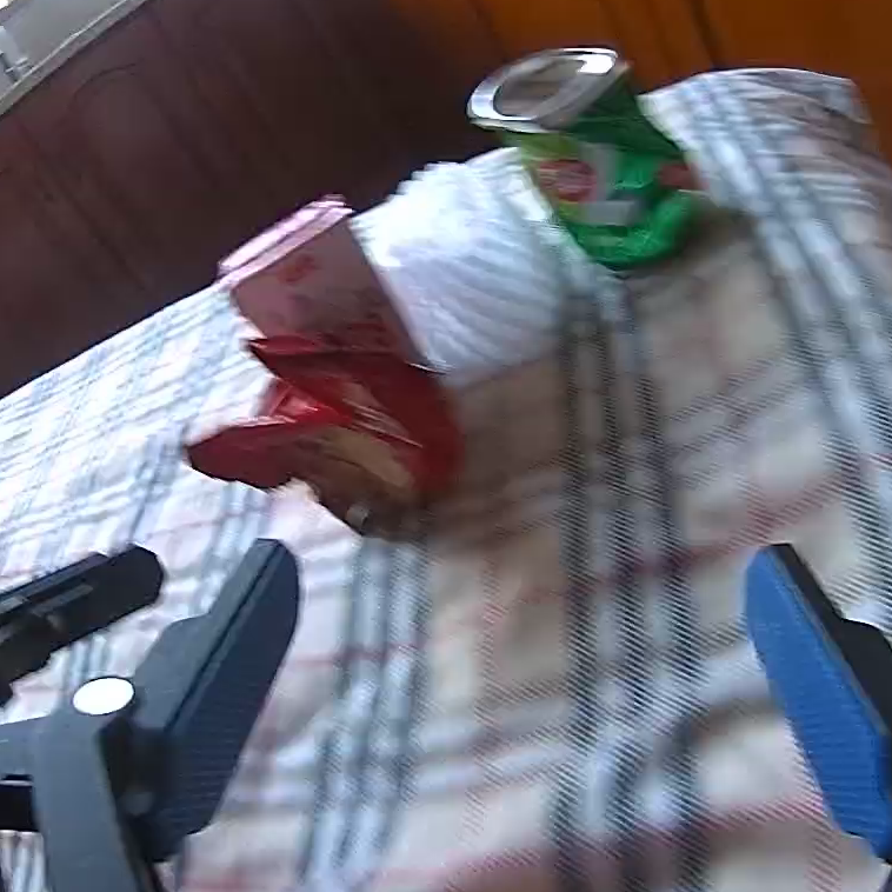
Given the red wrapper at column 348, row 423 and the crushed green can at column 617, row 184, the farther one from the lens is the crushed green can.
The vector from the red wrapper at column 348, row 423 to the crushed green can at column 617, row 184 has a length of 13.0 centimeters.
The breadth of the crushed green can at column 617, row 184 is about 8.7 centimeters.
